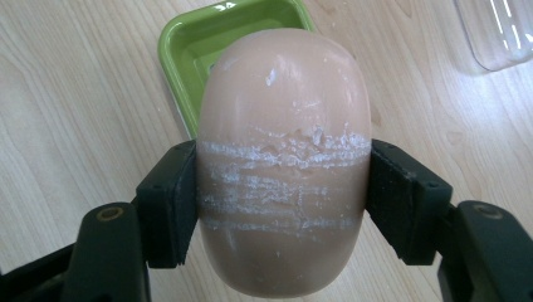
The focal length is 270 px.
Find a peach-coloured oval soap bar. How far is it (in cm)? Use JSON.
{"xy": [283, 145], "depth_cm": 7.0}
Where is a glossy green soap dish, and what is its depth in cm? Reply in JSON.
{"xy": [199, 34], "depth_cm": 16.8}
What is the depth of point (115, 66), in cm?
18.1
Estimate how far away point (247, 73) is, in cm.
7.1
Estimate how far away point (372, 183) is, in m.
0.085
